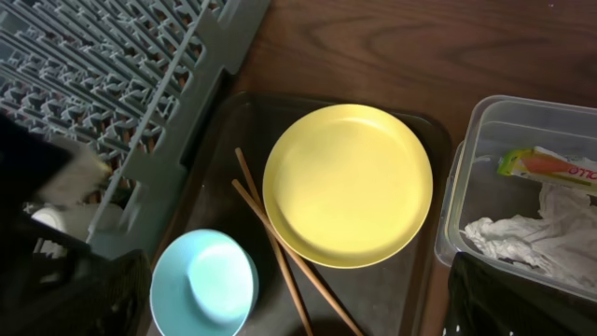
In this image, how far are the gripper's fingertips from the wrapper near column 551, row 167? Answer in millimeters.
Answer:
307
